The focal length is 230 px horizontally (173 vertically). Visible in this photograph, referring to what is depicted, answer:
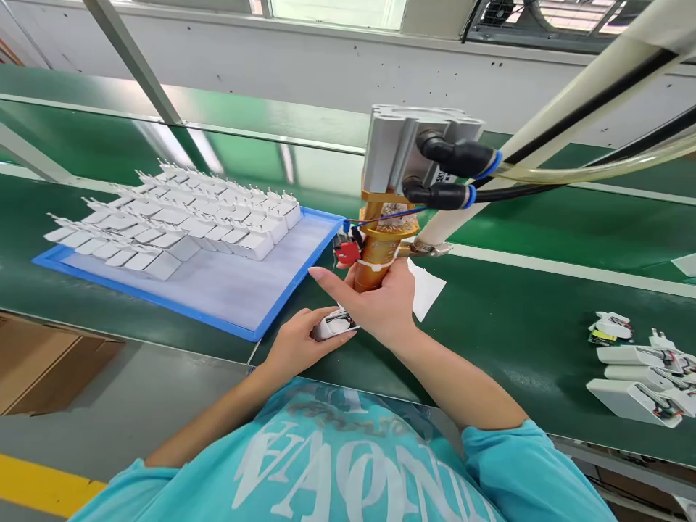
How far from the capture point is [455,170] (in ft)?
0.249

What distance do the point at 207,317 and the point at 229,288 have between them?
83 mm

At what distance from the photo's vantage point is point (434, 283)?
446 millimetres

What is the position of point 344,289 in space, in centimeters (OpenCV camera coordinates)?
(-0.2, 3.1, 19.0)

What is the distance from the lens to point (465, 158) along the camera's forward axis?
71mm

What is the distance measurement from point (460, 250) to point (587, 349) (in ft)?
0.977

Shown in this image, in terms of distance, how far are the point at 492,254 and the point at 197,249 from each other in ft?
1.962

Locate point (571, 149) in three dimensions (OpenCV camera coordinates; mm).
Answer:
(897, -594, 930)

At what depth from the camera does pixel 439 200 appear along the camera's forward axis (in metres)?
0.085

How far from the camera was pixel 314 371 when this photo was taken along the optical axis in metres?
0.342

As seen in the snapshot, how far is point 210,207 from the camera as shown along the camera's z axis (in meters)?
0.443

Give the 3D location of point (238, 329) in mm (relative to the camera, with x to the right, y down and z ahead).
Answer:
(-164, 137, 338)

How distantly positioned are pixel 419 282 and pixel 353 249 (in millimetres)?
322

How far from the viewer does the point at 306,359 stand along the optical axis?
284 millimetres

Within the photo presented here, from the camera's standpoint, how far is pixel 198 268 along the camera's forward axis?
0.425 metres

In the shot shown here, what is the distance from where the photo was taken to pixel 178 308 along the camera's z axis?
0.357 m
